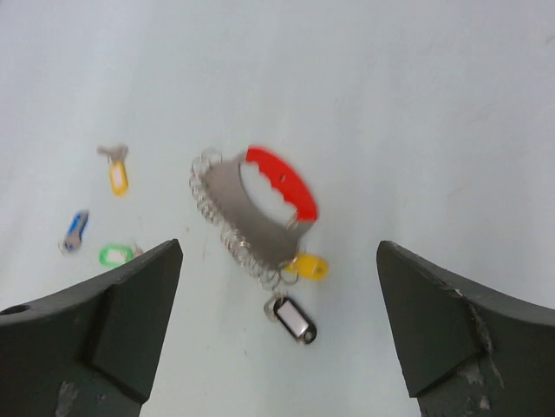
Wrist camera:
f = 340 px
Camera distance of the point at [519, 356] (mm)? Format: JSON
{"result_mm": 61}
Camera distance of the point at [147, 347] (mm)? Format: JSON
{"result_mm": 114}
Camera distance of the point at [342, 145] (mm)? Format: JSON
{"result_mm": 349}
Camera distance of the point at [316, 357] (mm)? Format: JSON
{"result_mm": 294}
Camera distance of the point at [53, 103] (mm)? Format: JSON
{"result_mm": 524}
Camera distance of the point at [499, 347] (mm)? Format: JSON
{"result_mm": 67}
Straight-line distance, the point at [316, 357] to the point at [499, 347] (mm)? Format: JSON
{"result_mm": 248}
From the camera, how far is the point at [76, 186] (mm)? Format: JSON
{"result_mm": 451}
